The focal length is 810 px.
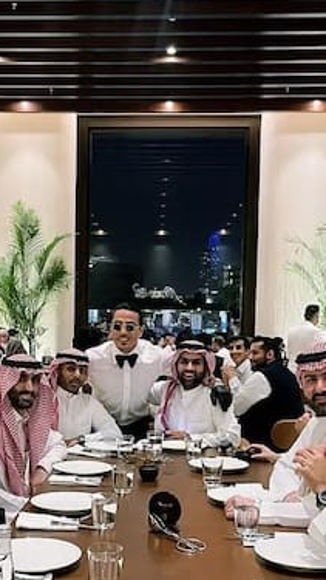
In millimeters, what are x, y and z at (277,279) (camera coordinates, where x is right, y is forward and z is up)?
(1477, 10653, 129)

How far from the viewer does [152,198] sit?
36.3 feet

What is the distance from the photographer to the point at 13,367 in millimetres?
3412

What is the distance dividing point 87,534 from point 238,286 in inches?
341

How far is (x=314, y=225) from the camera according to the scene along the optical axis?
34.9 feet

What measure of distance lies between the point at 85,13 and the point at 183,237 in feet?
15.6

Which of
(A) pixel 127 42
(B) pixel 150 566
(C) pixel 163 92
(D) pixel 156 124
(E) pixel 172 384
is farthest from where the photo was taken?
(D) pixel 156 124

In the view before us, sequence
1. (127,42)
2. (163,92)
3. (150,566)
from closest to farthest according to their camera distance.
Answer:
(150,566), (127,42), (163,92)

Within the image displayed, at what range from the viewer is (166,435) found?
14.9ft

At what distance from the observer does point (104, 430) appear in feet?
15.8

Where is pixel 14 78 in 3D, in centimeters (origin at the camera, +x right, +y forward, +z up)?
(-149, 826, 211)

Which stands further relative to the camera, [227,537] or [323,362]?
[323,362]

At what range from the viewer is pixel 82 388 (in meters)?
4.89

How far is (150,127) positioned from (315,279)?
295 centimetres

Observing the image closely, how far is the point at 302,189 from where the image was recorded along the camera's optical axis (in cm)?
1066

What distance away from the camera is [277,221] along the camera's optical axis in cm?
1068

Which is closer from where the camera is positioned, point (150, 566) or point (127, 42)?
point (150, 566)

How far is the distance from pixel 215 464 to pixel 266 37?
16.7ft

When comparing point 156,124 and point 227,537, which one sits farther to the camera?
point 156,124

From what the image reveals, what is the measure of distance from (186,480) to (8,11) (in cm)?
462

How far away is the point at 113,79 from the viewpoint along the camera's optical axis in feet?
27.4

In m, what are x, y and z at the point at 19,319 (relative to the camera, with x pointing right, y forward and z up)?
(-1.78, 9.96, -0.37)

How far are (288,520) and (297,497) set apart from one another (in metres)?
0.29
